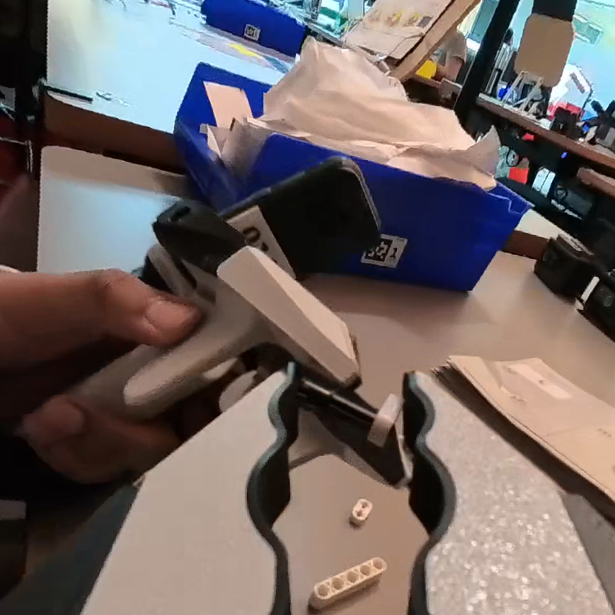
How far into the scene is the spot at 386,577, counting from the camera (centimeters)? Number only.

23.3

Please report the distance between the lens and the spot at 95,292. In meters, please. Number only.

0.206

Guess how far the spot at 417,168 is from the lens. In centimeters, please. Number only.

51.8

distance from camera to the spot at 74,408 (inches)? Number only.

8.0

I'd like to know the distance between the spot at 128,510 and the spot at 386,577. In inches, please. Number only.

7.2

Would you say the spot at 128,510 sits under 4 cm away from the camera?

No.

